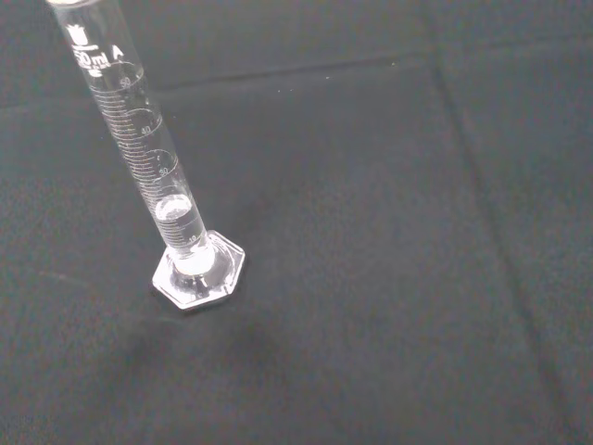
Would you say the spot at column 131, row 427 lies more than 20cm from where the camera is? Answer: Yes
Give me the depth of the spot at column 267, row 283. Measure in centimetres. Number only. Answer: 36.6
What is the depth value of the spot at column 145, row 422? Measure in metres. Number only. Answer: 0.313
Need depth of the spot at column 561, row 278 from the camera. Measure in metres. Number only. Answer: 0.343
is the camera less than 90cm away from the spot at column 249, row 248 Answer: Yes
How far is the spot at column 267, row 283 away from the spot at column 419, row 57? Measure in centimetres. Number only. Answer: 27.1
